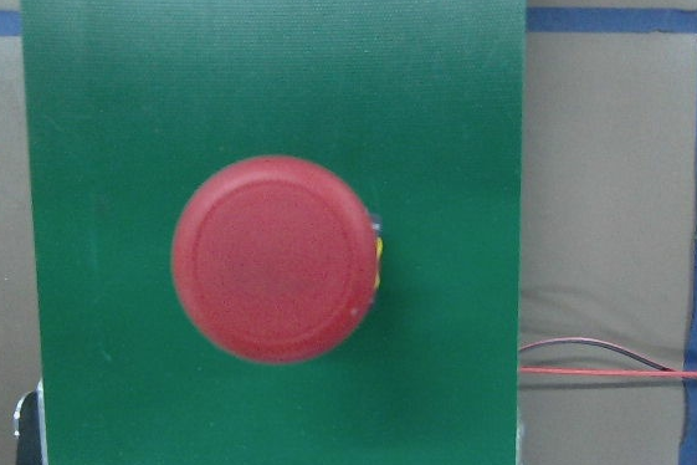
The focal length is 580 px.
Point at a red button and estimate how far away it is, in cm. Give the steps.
Pixel: (275, 265)
Endpoints: (275, 157), (275, 362)
Span in the image = 362 - 157 = 205 px
Physical span ≈ 4.9 cm
Depth = focal length × physical span / span in the image = 580 × 4.9 / 205 = 13.9 cm
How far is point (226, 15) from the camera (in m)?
0.17
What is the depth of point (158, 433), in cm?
18.2
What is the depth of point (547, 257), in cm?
24.9
